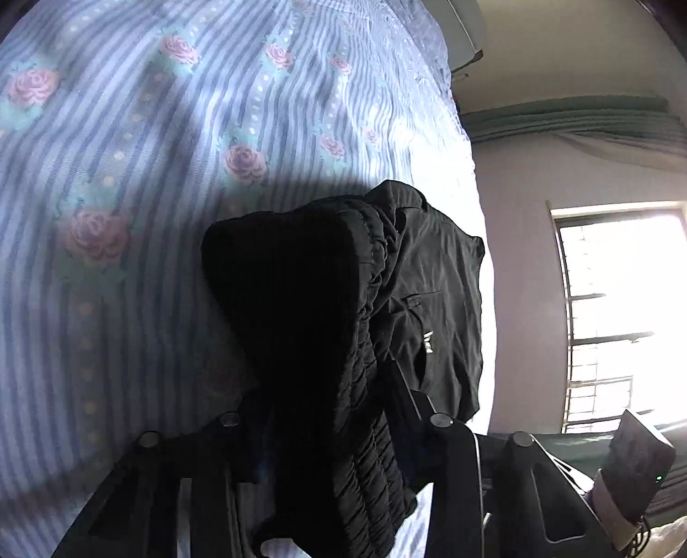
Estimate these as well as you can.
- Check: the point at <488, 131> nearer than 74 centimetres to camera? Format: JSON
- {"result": false}
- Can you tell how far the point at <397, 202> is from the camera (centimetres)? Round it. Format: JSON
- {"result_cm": 16}
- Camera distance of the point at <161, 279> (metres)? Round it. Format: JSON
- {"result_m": 0.08}
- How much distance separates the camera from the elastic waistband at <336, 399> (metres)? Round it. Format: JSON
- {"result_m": 0.09}
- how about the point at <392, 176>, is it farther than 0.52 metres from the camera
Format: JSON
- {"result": false}
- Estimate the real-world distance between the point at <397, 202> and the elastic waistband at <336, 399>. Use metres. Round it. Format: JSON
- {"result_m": 0.12}
